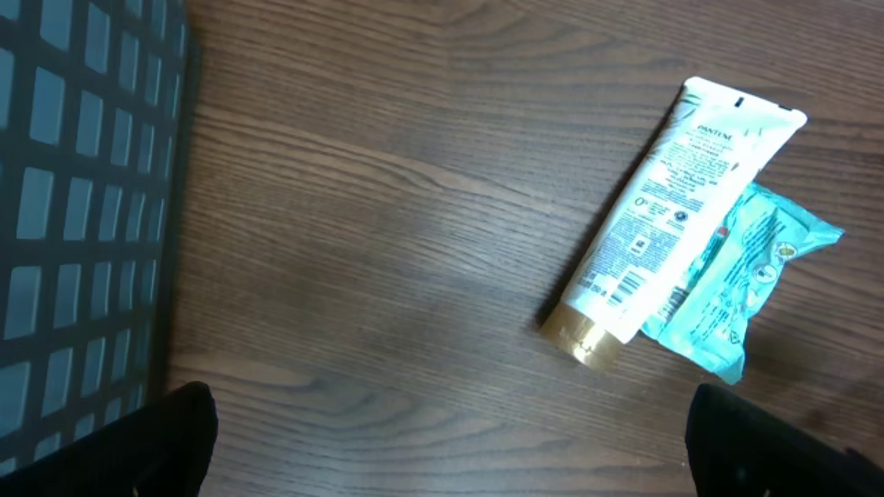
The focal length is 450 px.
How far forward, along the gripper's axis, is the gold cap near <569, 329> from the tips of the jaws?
Around 15.8 cm to go.
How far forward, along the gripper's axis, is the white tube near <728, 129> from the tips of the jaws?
Around 22.4 cm to go.
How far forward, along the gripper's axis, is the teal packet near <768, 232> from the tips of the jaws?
Around 18.8 cm to go.
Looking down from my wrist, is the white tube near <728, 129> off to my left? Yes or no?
no
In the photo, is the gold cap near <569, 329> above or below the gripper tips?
In the photo, the gold cap near <569, 329> is above the gripper tips.
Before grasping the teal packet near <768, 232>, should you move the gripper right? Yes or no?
yes
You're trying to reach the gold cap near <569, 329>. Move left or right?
Going by the photo, right.
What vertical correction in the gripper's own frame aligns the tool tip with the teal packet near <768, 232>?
Move the gripper 4.2 cm down.
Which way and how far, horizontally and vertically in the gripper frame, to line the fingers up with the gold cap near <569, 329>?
It's 7.9 cm right and 9.4 cm down.
